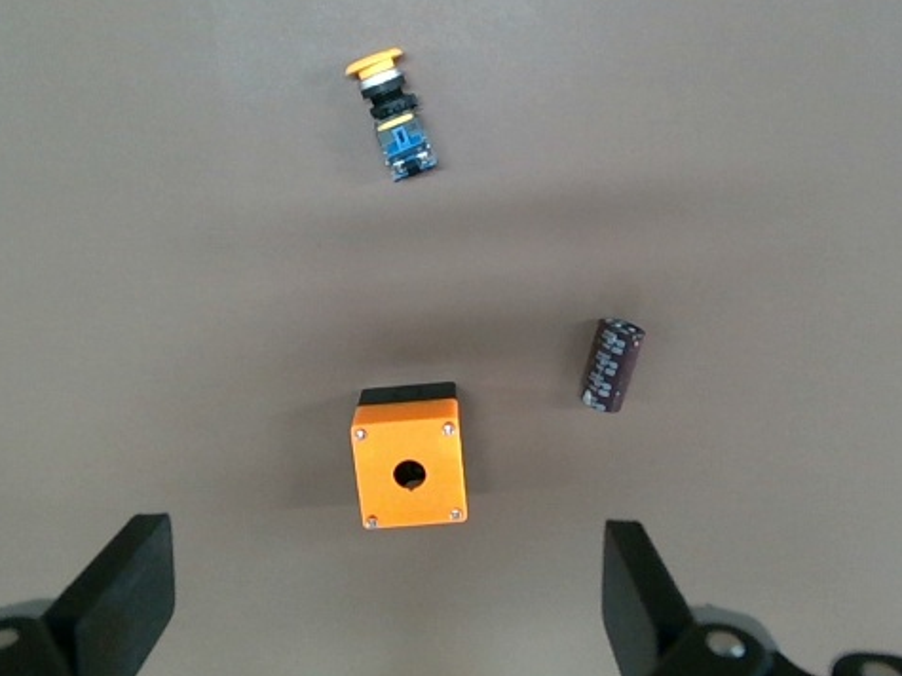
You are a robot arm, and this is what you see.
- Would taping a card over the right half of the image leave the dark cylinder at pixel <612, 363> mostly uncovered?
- No
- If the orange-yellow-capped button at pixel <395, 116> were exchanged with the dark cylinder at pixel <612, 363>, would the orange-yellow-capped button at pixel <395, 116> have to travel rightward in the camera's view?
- Yes
